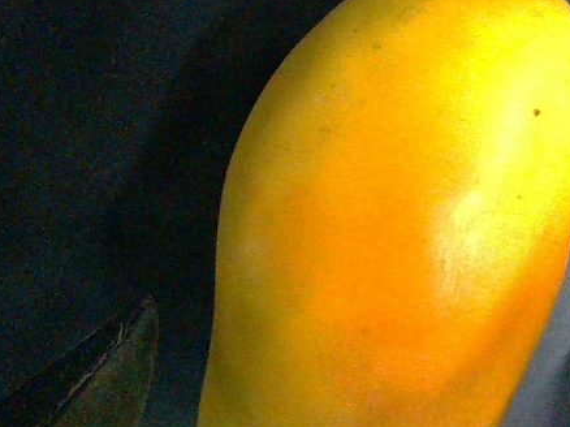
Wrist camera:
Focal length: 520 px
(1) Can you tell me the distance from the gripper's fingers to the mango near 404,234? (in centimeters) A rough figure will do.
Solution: 3 cm.
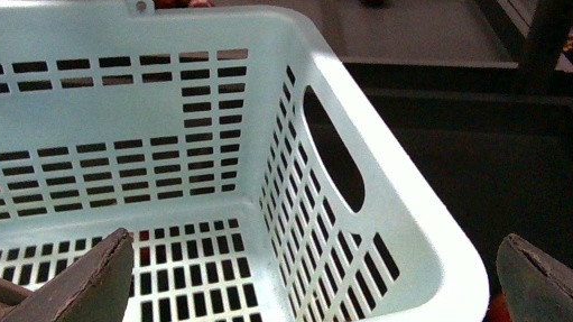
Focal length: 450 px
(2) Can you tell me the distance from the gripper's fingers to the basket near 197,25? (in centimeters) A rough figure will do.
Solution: 28 cm.
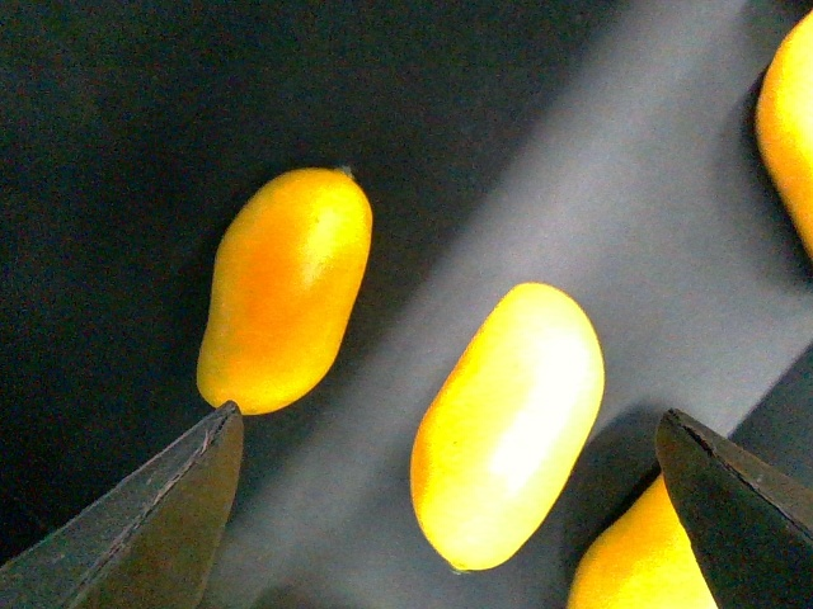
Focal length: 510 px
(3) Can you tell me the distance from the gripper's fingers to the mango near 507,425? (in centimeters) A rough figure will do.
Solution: 9 cm.
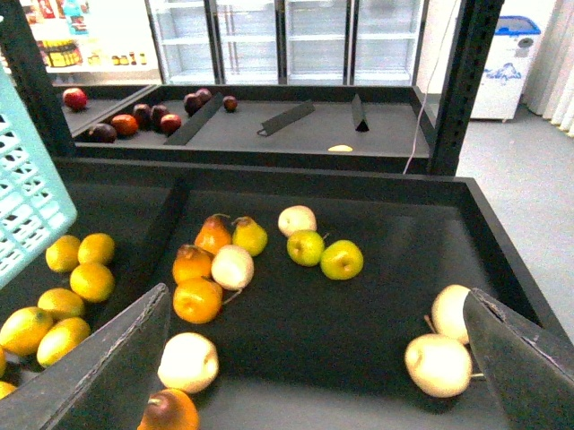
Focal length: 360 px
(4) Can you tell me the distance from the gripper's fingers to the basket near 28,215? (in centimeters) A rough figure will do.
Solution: 39 cm.
